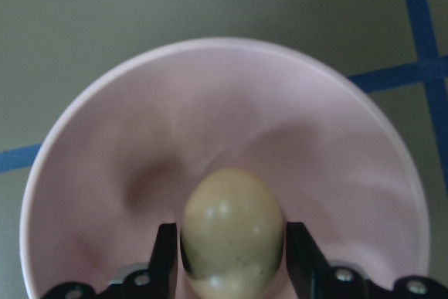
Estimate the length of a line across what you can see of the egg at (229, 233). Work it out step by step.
Physical size ≈ 4.0 cm
Opposite edges: (181, 233), (283, 233)
Size in pixels = 283 - 181 = 102 px
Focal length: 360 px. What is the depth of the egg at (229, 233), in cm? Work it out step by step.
Distance from the camera = focal length * physical size / size in pixels = 360 * 4.0 / 102 = 14.1 cm
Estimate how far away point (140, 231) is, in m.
0.159
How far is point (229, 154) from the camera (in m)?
0.162
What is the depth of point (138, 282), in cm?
10.8
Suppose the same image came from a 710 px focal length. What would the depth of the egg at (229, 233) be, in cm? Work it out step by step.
Distance from the camera = focal length * physical size / size in pixels = 710 * 4.0 / 102 = 27.8 cm
